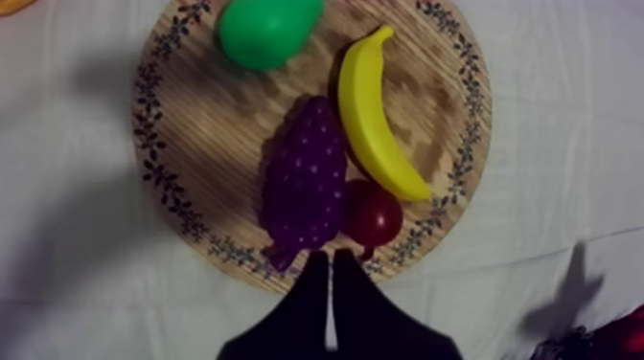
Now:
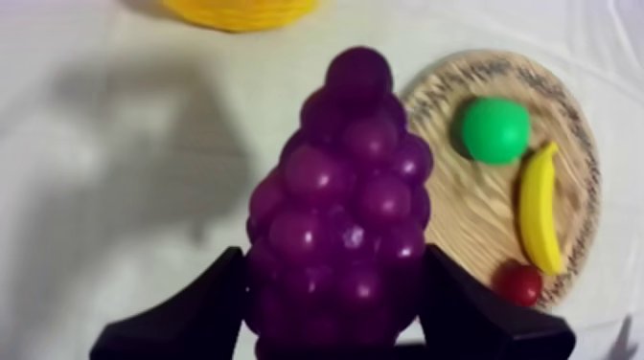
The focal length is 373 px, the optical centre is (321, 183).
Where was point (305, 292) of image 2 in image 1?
out of view
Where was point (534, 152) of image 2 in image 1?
[354, 42]
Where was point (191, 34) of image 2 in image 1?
out of view
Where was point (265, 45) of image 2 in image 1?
[30, 16]
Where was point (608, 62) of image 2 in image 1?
out of view
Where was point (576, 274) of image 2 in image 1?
[464, 195]
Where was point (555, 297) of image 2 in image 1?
[434, 228]
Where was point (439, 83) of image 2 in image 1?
out of view
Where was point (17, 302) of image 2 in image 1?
out of view
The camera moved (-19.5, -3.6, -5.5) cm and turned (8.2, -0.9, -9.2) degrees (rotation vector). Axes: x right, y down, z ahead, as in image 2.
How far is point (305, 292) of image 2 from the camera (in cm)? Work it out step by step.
Same point in image 1: out of view, so can't triangulate
Depth by eye: about 10.8 cm
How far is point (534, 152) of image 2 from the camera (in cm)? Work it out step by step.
Same point in image 1: (354, 42)
Lens distortion: too large to triangulate
Depth by eye: about 38.0 cm
